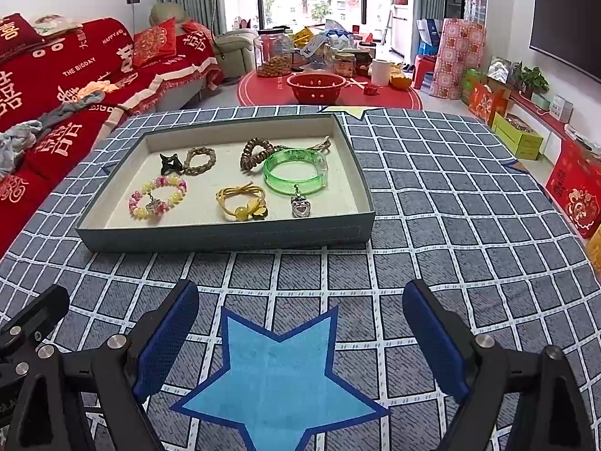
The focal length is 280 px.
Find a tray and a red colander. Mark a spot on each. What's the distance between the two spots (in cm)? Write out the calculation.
Tray: pixel (346, 215), depth ≈ 22.0 cm
Red colander: pixel (313, 88), depth ≈ 73.3 cm
Offset in the image plane ≈ 33.8 cm
Depth offset = 73.3 - 22.0 = 51.3 cm
Total distance = √(offset in the image plane² + depth offset²) = √(33.8² + 51.3²) = 61.4 cm
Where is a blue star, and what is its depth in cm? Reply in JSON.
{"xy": [277, 389], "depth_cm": 15.2}
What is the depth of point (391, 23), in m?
3.657
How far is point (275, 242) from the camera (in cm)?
23.6
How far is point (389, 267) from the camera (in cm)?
22.3
